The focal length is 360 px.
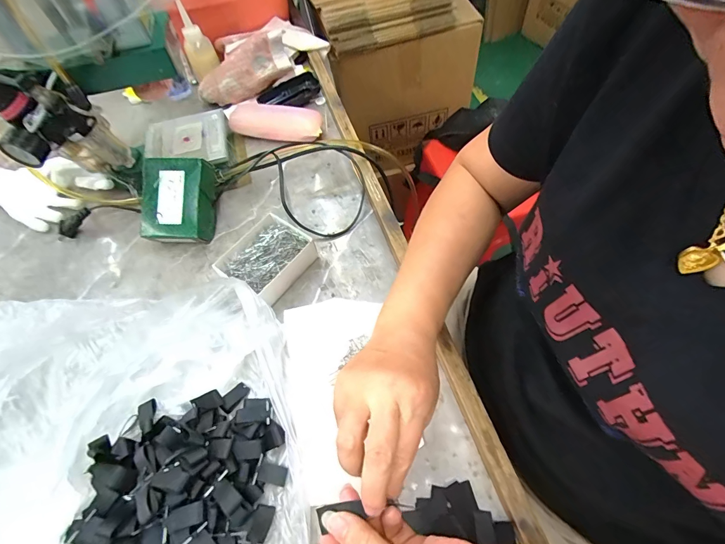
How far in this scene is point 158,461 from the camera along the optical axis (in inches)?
12.64

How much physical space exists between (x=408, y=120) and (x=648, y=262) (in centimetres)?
74.8

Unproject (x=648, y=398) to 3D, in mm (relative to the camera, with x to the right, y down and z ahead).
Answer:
(159, 70, 199)

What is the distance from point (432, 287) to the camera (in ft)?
1.044

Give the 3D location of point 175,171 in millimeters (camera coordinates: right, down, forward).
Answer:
(-242, -130, 466)

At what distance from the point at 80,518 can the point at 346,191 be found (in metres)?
0.451

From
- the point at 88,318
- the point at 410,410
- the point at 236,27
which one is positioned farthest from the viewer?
the point at 236,27

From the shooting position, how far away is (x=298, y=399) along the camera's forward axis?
0.372m

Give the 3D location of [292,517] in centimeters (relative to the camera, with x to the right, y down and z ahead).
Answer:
(-6.2, 21.7, 31.6)

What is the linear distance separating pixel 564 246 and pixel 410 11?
63.4 centimetres

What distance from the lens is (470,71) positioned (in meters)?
0.795

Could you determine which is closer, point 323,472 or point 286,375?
point 323,472

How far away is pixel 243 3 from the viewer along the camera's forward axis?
2.039 ft

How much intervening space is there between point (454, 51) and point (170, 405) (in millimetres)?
811

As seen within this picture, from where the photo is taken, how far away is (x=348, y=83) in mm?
752

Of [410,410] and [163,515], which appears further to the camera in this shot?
[163,515]

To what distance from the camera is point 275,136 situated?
0.574 m

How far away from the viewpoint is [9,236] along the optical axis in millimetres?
532

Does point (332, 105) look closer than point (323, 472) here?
No

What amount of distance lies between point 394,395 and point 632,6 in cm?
26.5

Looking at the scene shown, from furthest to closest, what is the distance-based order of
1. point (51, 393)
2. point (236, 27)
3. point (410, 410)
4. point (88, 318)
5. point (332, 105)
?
point (236, 27) > point (332, 105) > point (88, 318) > point (51, 393) > point (410, 410)

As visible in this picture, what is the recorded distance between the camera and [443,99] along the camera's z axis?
840mm

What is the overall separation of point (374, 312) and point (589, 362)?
0.228 m
